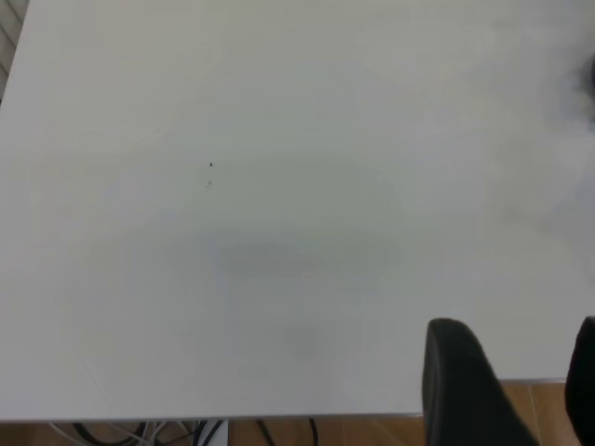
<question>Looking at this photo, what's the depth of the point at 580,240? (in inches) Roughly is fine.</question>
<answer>20 in</answer>
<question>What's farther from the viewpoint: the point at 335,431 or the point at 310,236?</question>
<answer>the point at 335,431</answer>
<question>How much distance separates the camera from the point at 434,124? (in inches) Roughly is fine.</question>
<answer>22 in</answer>
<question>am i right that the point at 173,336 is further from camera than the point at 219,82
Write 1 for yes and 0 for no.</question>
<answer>0</answer>
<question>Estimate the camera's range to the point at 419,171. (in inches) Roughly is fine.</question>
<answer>21 in</answer>
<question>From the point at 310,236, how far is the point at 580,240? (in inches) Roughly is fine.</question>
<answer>9 in</answer>
